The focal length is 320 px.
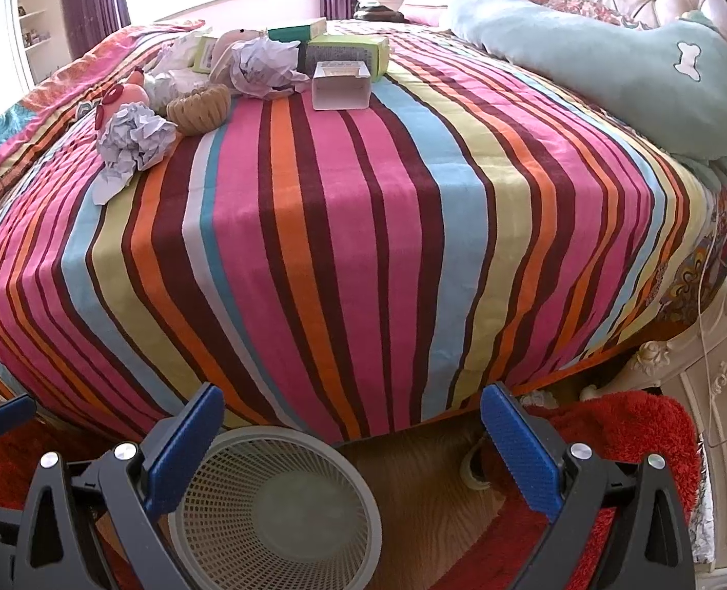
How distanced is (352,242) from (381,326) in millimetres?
73

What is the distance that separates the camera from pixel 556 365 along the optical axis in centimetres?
37.3

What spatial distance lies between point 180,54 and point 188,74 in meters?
0.043

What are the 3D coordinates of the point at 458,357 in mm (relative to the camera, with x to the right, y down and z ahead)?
(88, 57, 279)

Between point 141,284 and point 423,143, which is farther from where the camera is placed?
point 423,143

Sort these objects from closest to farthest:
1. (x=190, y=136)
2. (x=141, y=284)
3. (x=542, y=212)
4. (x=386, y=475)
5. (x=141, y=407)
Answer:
(x=141, y=284), (x=542, y=212), (x=190, y=136), (x=141, y=407), (x=386, y=475)

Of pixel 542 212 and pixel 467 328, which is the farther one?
pixel 467 328

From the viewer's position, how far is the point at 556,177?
0.620ft

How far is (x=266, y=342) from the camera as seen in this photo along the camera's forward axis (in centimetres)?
21.8

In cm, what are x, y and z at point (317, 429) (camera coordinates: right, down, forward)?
(-5.3, 15.9, 34.8)

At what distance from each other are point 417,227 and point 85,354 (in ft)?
0.954

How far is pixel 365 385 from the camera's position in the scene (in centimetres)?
28.0

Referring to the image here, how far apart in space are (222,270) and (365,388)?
0.174 m

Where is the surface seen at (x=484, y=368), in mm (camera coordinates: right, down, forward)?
(127, 76, 308)

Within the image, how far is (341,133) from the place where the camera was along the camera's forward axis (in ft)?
0.660

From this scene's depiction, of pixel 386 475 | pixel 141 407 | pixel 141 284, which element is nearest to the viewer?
pixel 141 284

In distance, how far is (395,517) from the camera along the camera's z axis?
1.432 ft

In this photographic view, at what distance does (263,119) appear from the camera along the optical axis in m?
0.223

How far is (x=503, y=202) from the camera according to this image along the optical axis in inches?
7.25

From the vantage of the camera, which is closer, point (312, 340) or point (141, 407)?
point (312, 340)

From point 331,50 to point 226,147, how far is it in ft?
0.577

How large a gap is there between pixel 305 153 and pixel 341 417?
270mm

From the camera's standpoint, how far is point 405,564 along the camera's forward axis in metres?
0.382
